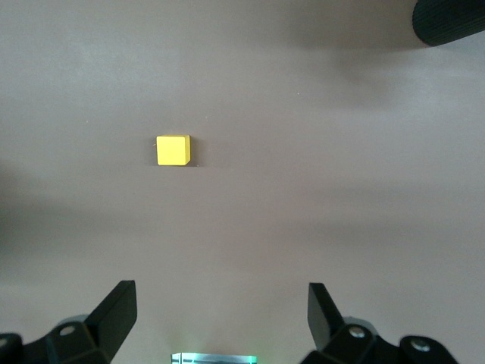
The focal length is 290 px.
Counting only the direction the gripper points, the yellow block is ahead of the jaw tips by 353 millimetres.
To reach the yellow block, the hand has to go left.
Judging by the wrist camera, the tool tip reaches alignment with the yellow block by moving up.
